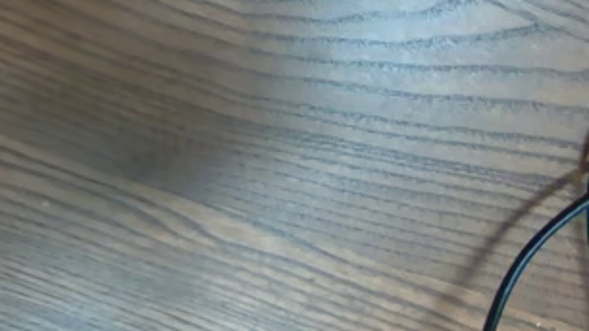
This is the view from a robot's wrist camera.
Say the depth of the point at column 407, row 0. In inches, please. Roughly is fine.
10in or so.

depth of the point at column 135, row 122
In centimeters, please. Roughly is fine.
Depth: 26cm.

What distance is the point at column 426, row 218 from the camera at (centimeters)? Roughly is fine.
That's 28cm.

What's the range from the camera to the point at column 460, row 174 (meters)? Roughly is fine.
It's about 0.28m away.

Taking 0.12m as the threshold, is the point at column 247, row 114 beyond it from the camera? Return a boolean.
true

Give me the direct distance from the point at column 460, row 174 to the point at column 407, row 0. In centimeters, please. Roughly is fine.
I'd say 8cm.

